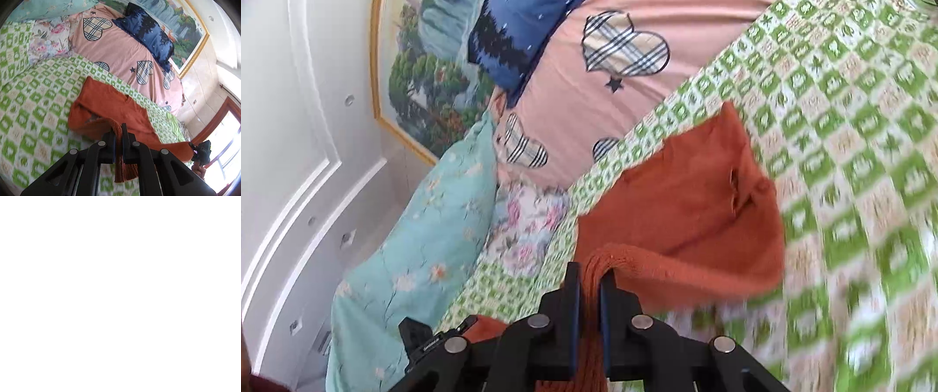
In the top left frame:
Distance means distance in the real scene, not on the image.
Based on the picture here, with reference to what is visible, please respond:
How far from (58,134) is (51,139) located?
0.027 meters

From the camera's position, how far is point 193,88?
113.7 centimetres

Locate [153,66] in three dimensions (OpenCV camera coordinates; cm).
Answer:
(28.6, -28.4, 68.5)

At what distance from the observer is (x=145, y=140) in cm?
43.4

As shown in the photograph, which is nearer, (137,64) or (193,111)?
(137,64)

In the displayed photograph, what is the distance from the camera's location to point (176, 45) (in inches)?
29.89

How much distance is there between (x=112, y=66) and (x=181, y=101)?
99.7 centimetres

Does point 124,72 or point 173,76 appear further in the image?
point 173,76

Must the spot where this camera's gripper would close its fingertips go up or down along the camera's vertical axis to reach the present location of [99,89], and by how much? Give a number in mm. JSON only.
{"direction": "up", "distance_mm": 93}

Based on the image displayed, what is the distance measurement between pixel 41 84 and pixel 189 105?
6.444 ft

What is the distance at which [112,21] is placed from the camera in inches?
18.39

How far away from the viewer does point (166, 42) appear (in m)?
0.613

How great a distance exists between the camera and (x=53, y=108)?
0.765 ft

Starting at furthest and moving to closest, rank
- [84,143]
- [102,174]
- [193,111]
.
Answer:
[193,111] > [84,143] > [102,174]

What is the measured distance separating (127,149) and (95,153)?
0.027m

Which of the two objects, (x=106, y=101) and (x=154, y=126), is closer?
(x=106, y=101)

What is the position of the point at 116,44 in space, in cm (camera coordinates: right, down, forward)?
(-1.1, -37.9, 53.3)

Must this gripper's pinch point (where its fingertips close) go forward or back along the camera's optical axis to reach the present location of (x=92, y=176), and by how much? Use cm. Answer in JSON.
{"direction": "back", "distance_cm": 9.0}

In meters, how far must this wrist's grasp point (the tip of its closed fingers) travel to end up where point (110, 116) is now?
0.259

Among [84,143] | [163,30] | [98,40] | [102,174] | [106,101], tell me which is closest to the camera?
[102,174]

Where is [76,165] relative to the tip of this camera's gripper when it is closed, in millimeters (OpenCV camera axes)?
(-31, 13, -79)

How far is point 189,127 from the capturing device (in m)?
1.642

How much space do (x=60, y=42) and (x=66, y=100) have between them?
363 millimetres

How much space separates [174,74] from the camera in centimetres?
82.3

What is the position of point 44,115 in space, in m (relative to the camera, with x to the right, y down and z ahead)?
(-0.205, 0.039, 0.194)

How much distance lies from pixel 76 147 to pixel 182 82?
4.453ft

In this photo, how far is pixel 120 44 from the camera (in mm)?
538
